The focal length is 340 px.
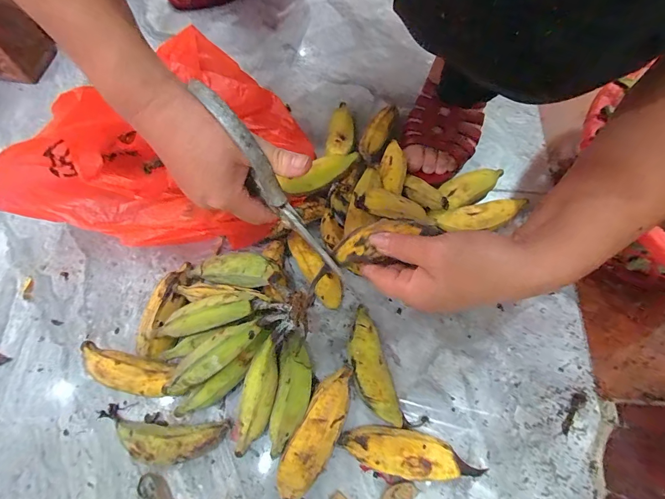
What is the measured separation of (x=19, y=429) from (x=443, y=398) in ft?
1.39

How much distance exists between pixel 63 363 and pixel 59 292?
81mm

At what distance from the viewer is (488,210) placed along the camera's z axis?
0.40 meters

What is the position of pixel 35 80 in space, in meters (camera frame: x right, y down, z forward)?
(-0.441, -0.251, 0.497)

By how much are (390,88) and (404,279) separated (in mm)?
363

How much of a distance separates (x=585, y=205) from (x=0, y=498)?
53.9cm

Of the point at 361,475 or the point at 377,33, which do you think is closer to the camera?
the point at 361,475

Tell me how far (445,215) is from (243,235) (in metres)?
0.24

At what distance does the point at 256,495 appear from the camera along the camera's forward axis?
311 mm

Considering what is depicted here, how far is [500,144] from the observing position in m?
0.46

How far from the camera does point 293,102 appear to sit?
1.615 ft

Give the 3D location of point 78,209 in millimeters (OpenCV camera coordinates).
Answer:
(-262, -42, 346)

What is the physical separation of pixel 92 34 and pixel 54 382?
33.5 cm

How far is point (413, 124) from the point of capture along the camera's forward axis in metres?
0.43

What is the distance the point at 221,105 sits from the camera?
238 millimetres

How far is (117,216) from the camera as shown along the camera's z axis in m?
0.36

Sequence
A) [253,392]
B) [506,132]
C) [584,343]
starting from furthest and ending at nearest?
[506,132]
[584,343]
[253,392]

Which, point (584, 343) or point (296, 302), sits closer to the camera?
point (296, 302)

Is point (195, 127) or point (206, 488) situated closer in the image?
point (195, 127)

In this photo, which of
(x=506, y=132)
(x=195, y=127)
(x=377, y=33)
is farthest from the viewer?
(x=377, y=33)

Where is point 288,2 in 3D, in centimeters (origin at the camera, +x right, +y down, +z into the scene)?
(-7.4, -42.1, 57.1)

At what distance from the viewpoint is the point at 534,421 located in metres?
0.34

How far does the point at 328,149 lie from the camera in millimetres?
438
